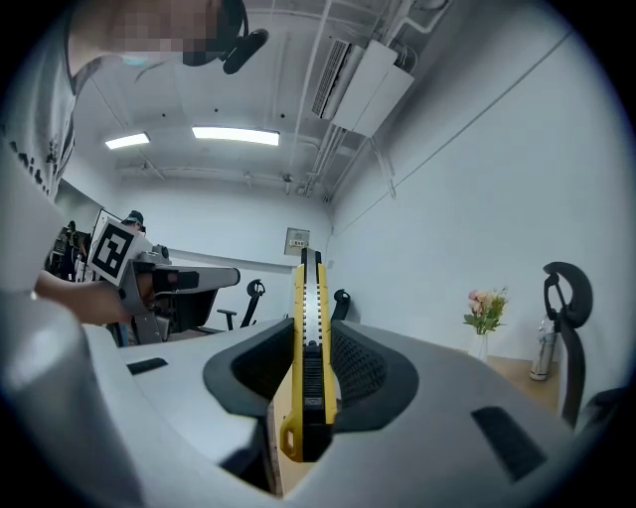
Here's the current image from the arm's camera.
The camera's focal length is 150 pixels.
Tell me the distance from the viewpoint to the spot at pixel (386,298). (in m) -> I'd estimate 1.341 meters.
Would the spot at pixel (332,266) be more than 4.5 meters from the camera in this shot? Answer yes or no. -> no
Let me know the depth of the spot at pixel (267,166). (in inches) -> It's 104.0 inches away.
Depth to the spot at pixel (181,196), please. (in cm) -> Maybe 251.6 centimeters.
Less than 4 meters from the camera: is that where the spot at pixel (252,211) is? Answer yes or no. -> yes
